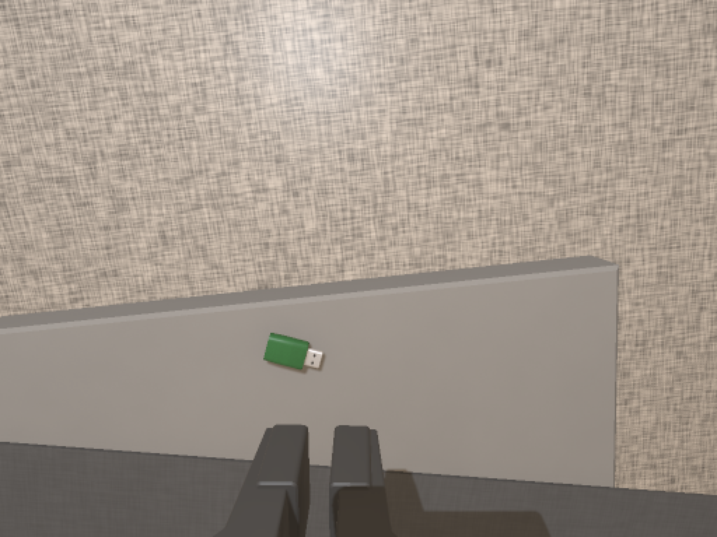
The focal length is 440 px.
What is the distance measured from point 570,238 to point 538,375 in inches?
29.51

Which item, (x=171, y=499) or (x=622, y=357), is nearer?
(x=171, y=499)

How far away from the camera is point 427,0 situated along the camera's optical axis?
2.553 feet

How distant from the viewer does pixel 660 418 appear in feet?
3.128

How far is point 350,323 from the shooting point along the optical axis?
0.199 m

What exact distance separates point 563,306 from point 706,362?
3.226ft

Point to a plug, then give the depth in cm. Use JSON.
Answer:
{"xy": [291, 353], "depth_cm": 19.5}

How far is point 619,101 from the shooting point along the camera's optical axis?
2.684ft

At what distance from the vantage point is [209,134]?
2.685ft

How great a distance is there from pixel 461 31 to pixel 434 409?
77.2cm

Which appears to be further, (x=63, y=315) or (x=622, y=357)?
(x=622, y=357)

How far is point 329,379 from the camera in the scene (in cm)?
20.5

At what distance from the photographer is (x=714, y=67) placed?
2.654 feet

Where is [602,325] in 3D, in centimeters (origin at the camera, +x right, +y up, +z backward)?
(11.1, -2.6, -20.1)

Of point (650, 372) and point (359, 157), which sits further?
point (650, 372)

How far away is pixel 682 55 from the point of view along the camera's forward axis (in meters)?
0.804

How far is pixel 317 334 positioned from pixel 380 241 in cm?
67.2

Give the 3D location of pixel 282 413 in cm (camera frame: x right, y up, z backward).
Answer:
(-3.6, -6.8, -20.8)
